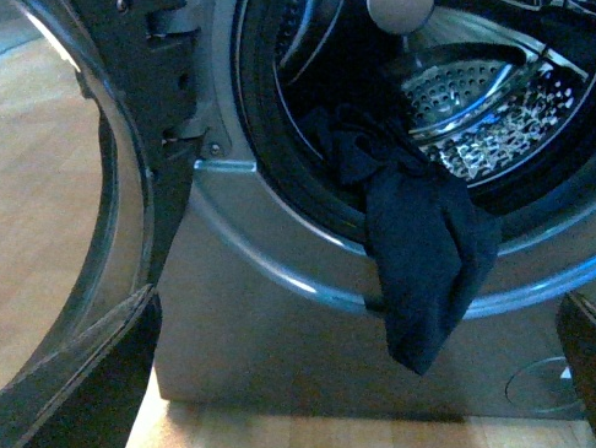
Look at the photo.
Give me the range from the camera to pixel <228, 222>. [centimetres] 46.8
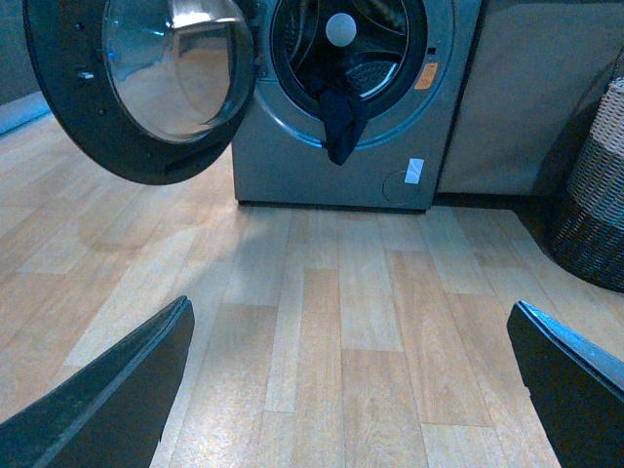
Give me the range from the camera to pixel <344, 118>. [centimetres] 103.9
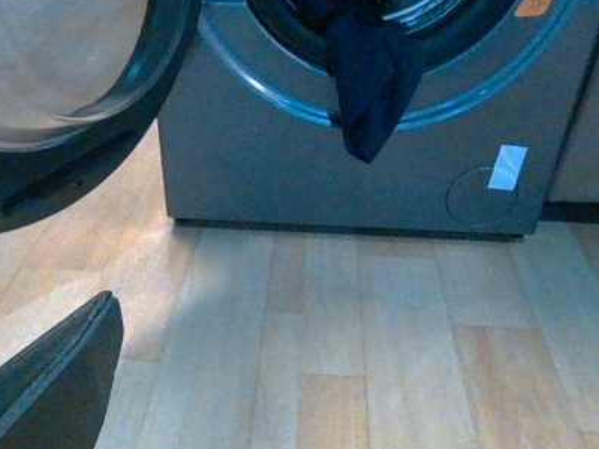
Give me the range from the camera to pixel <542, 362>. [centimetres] 84.2
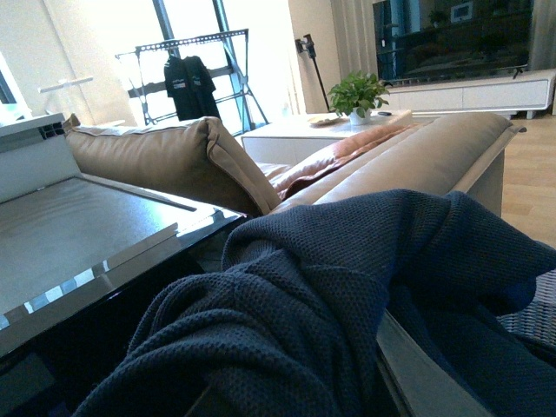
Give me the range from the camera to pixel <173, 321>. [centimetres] 7.0
